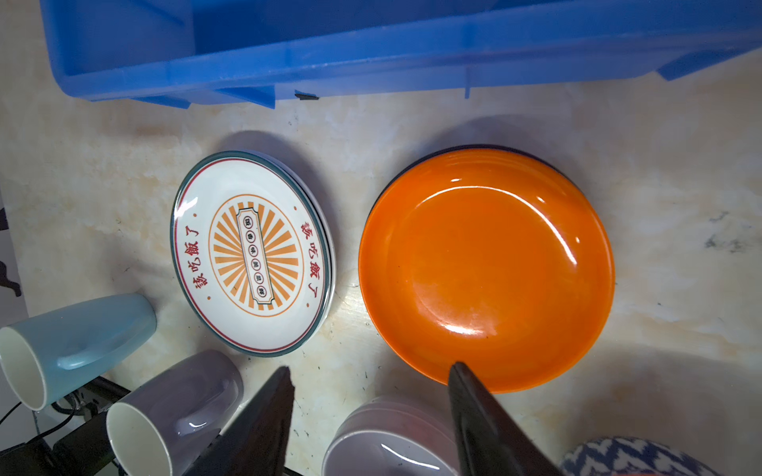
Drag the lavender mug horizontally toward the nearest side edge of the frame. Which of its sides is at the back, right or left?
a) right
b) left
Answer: a
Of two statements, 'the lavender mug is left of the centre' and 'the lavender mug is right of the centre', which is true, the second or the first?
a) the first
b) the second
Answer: a
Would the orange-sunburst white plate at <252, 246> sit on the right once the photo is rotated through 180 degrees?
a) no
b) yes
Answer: b
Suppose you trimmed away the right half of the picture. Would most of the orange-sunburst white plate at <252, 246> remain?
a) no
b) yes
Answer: b
